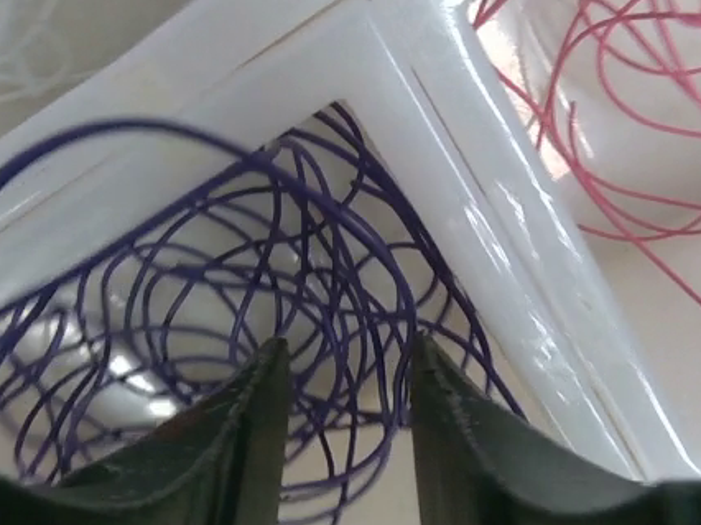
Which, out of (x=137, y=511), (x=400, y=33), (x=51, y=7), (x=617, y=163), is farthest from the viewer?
(x=617, y=163)

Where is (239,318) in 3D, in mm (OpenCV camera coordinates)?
(-31, 16, 184)

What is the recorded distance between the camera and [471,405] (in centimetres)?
10.8

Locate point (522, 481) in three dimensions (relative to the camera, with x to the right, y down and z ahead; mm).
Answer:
(20, 25, 74)

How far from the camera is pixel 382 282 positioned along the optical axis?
183mm

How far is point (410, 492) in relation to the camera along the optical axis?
0.717ft

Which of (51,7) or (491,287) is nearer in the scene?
(491,287)

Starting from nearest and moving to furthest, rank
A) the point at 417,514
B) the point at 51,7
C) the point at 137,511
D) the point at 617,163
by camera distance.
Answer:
the point at 137,511 < the point at 51,7 < the point at 617,163 < the point at 417,514

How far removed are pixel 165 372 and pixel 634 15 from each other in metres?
0.16

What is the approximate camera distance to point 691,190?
0.603 feet

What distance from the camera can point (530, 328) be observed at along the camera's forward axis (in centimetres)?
11.4

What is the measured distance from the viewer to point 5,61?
0.16 meters

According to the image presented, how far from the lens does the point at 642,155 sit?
0.18 metres

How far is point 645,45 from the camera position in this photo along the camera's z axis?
16.8cm

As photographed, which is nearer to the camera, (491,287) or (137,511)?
(137,511)

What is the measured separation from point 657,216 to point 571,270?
9.4 cm

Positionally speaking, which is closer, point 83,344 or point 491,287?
point 491,287

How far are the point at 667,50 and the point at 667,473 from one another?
110mm

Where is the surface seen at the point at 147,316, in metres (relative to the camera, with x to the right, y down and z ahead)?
(-0.057, 0.015, 0.181)

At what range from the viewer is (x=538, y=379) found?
118mm

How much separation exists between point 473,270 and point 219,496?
5.4 centimetres

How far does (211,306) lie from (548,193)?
0.365 feet

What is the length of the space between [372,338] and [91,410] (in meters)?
0.09
